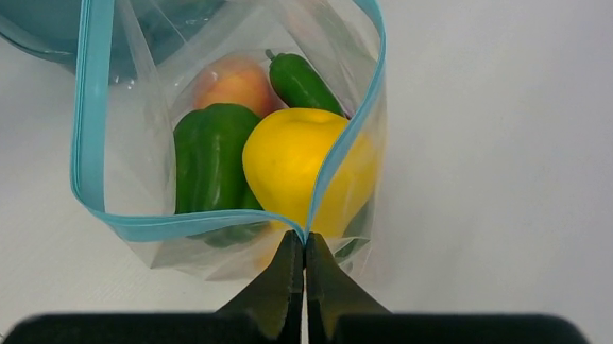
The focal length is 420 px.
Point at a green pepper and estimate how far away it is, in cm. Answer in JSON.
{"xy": [296, 82], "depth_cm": 28.5}
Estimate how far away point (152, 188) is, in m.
0.357
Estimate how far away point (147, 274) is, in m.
0.331
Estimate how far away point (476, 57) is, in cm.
43.6
